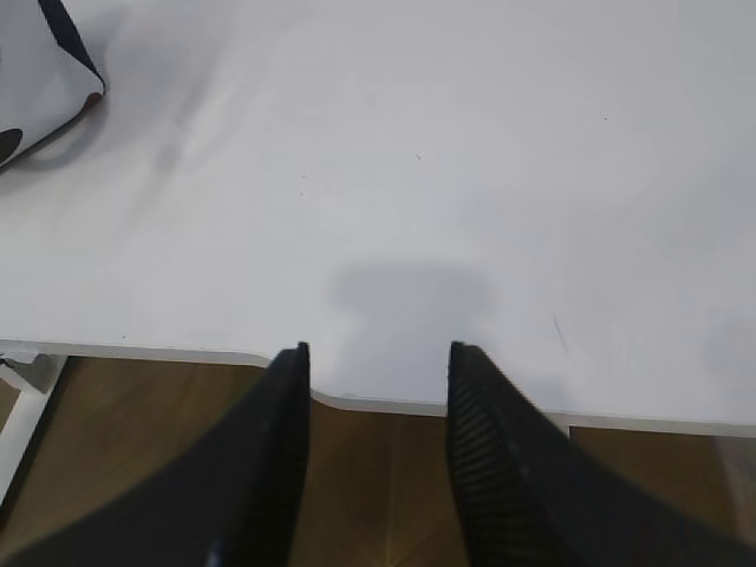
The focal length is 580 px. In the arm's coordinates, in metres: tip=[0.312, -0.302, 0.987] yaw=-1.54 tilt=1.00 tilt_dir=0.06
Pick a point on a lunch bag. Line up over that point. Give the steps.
Lunch bag: pixel (36, 71)
Where the gripper would land: (384, 534)
Offset right in the image ~ -0.258 m
Offset up in the image ~ 0.323 m
Image right, in the arm's axes = (cos(yaw), sin(yaw)) = (cos(-1.54), sin(-1.54)) = (0.031, -1.000)
Image up, in the arm's axes = (-sin(yaw), cos(yaw)) = (1.000, 0.031)
Move = offset right * image right + offset up * image up = -0.258 * (0.031, -1.000) + 0.323 * (1.000, 0.031) = (0.315, 0.268) m
New position = tip + move = (0.312, -0.302) + (0.315, 0.268) = (0.627, -0.034) m
Length of the move = sqrt(0.315**2 + 0.268**2) = 0.414 m
Lined up before the move (within 0.02 m)? 0.414 >= 0.02, so no
